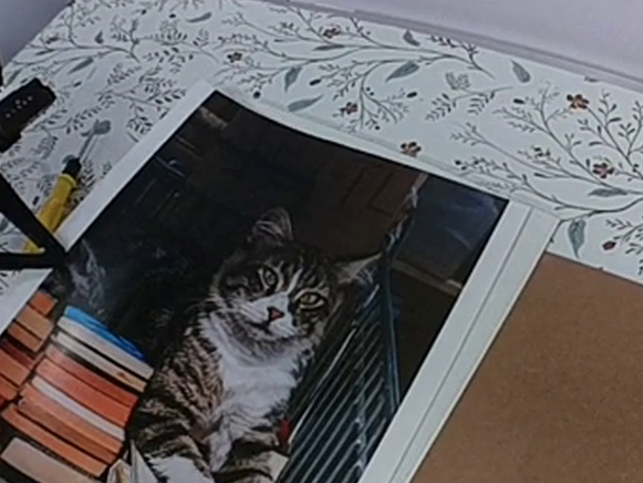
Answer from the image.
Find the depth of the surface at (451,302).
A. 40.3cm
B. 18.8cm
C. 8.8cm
A.
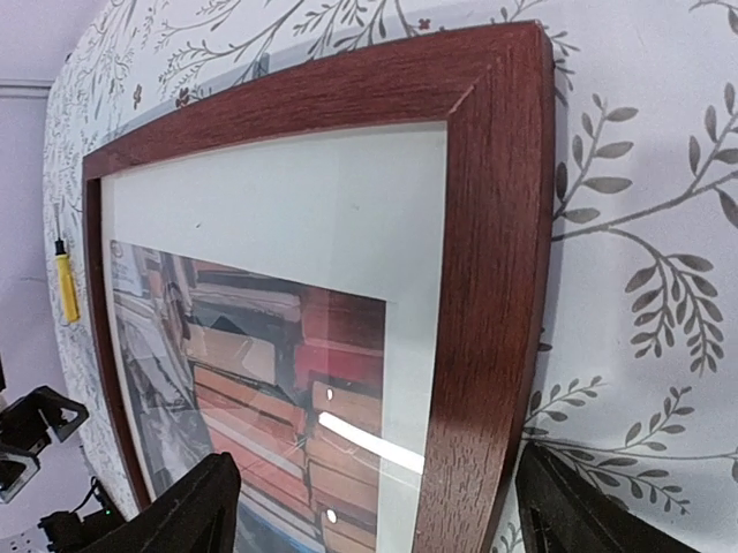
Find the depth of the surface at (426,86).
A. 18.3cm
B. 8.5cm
B.
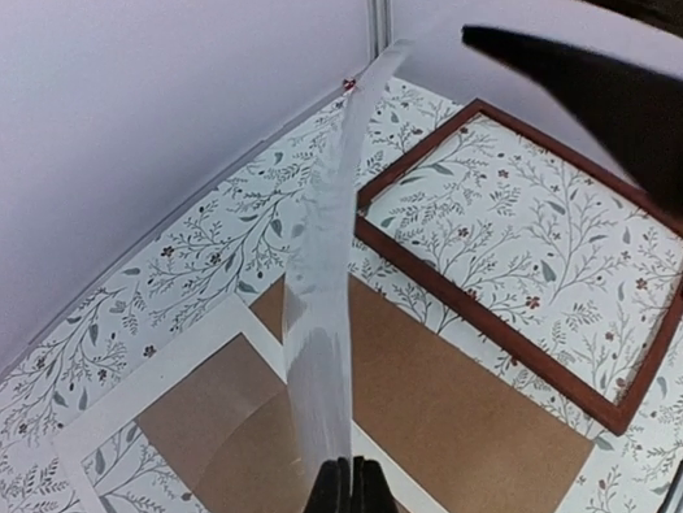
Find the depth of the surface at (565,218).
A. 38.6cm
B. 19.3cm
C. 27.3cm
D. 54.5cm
D.
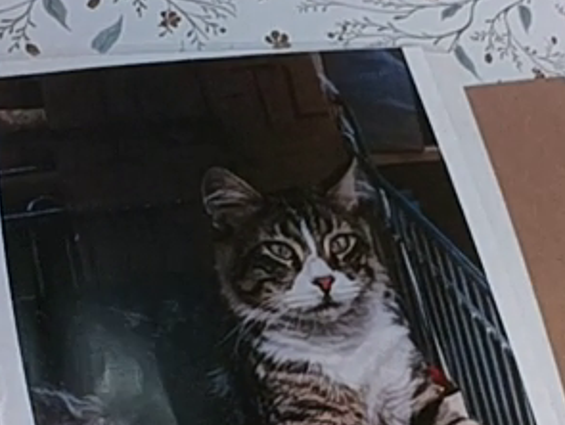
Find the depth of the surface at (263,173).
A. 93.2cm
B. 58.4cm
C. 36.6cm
C.
